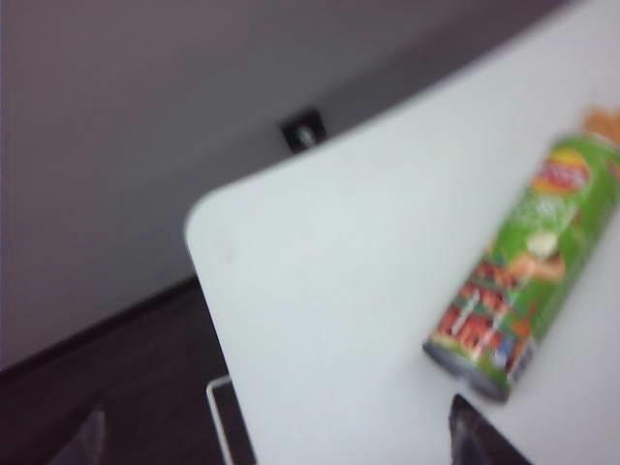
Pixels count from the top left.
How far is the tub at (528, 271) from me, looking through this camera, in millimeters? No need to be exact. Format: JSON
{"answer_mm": 311}
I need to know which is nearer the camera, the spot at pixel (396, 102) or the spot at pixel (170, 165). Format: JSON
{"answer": "spot at pixel (170, 165)"}
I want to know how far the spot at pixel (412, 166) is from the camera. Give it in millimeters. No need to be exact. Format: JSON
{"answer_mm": 455}
